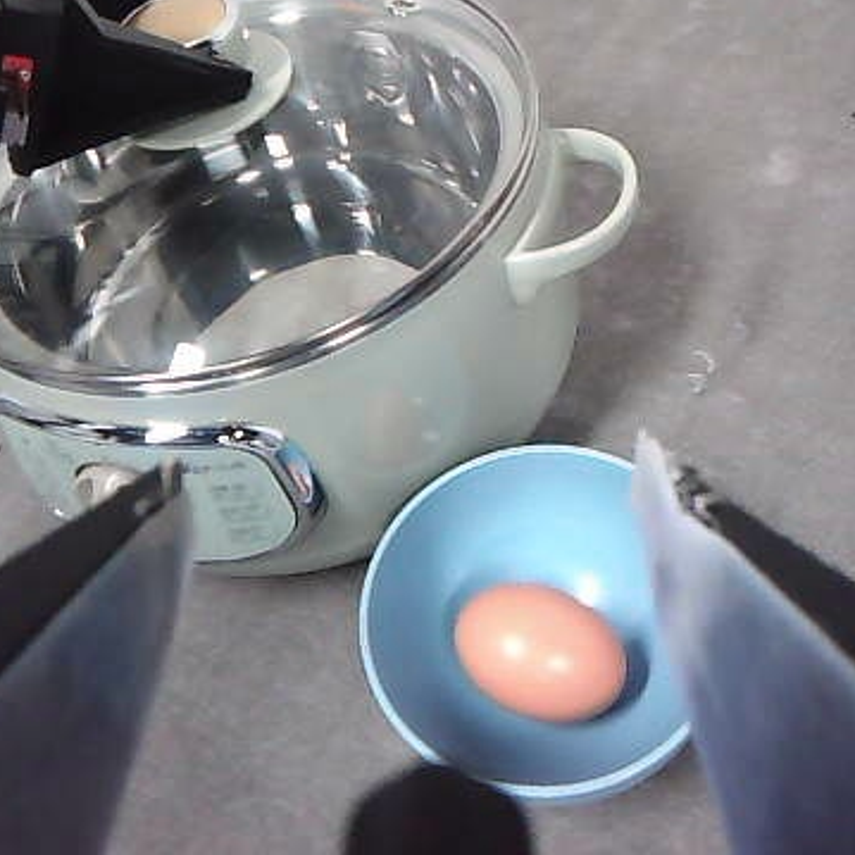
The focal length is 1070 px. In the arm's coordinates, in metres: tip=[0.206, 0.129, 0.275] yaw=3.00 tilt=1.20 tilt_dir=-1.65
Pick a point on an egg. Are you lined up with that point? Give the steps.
Egg: at (537, 651)
Going straight down, the gripper lands: below the image
Gap right in the image ≈ 0.005 m
Gap up in the image ≈ 0.097 m
Image right, in the arm's axes = (cos(yaw), sin(yaw)) = (cos(3.00), sin(3.00)) = (-0.990, 0.141)
Image up, in the arm's axes = (-sin(yaw), cos(yaw)) = (-0.141, -0.990)
Move = gap right × image right + gap up × image up = 0.005 × (-0.990, 0.141) + 0.097 × (-0.141, -0.990) = (-0.019, -0.095) m
Target = tip + move = (0.206, 0.129) + (-0.019, -0.095) = (0.187, 0.034) m
Distance to move = √((-0.019)² + (-0.095)²) = 0.097 m
Lined up (within 0.02 m)? 0.097 ≥ 0.02, so no
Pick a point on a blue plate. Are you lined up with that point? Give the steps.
Blue plate: at (537, 515)
Going straight down, the gripper lands: below the image
Gap right in the image ≈ 0.010 m
Gap up in the image ≈ 0.151 m
Image right, in the arm's axes = (cos(yaw), sin(yaw)) = (cos(3.00), sin(3.00)) = (-0.990, 0.141)
Image up, in the arm's axes = (-sin(yaw), cos(yaw)) = (-0.141, -0.990)
Move = gap right × image right + gap up × image up = 0.010 × (-0.990, 0.141) + 0.151 × (-0.141, -0.990) = (-0.031, -0.148) m
Target = tip + move = (0.206, 0.129) + (-0.031, -0.148) = (0.175, -0.019) m
Distance to move = √((-0.031)² + (-0.148)²) = 0.151 m
Lined up (within 0.02 m)? 0.151 ≥ 0.02, so no
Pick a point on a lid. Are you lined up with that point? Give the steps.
Lid: at (182, 258)
Going straight down, the gripper lands: below the image
Gap right in the image ≈ -0.148 m
Gap up in the image ≈ 0.301 m
Image right, in the arm's axes = (cos(yaw), sin(yaw)) = (cos(3.00), sin(3.00)) = (-0.990, 0.141)
Image up, in the arm's axes = (-sin(yaw), cos(yaw)) = (-0.141, -0.990)
Move = gap right × image right + gap up × image up = -0.148 × (-0.990, 0.141) + 0.301 × (-0.141, -0.990) = (0.104, -0.319) m
Target = tip + move = (0.206, 0.129) + (0.104, -0.319) = (0.310, -0.190) m
Distance to move = √(0.104² + (-0.319)²) = 0.336 m
Lined up (within 0.02 m)? 0.336 ≥ 0.02, so no
